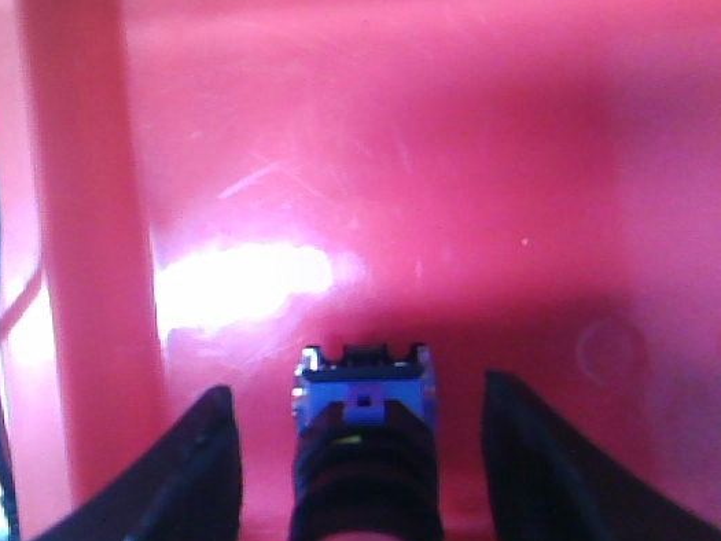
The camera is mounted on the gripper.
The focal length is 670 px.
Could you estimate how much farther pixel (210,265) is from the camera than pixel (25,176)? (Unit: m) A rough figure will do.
Around 0.03 m.
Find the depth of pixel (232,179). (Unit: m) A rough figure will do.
Around 0.17 m.
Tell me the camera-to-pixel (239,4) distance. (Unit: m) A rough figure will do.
Around 0.16 m.
